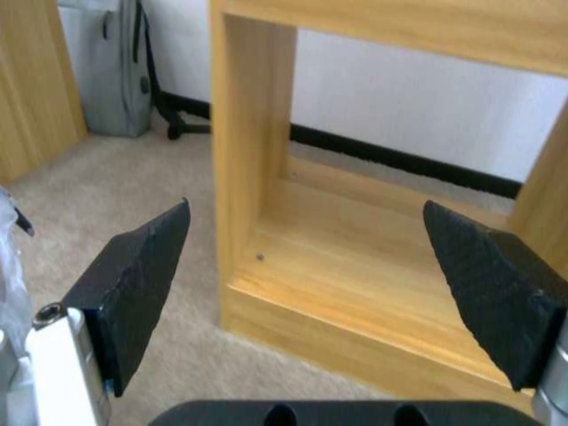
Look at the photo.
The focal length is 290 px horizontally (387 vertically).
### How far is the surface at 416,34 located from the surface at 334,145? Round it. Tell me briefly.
Around 76 centimeters.

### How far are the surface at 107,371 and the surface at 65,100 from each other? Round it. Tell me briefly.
They're about 103 centimeters apart.

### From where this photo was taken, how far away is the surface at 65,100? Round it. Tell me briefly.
Maybe 85 centimeters.

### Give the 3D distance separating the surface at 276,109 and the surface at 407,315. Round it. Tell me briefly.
They're about 38 centimeters apart.

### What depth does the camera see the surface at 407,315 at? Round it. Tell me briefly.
About 47 centimeters from the camera.

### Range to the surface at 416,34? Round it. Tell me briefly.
I'd estimate 26 centimeters.

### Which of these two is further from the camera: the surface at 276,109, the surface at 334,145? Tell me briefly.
The more distant is the surface at 334,145.

